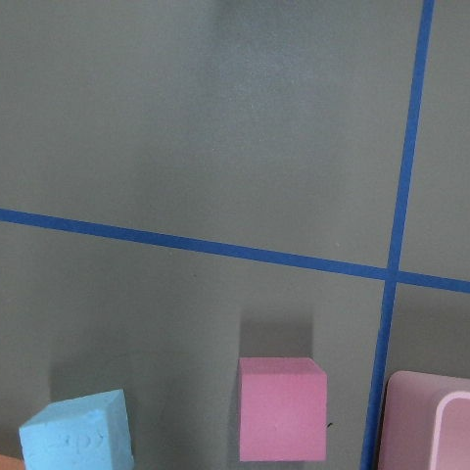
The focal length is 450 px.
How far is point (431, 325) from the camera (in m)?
0.385
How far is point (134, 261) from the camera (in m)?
0.379
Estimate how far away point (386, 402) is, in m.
0.376
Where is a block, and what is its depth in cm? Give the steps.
Location: (282, 389)
Edge pixels: (240, 409), (325, 409)
Apparent size = 325 - 240 = 85 px
Physical size: about 6.0 cm
Depth = focal length * physical size / apparent size = 450 * 6.0 / 85 = 31.8 cm
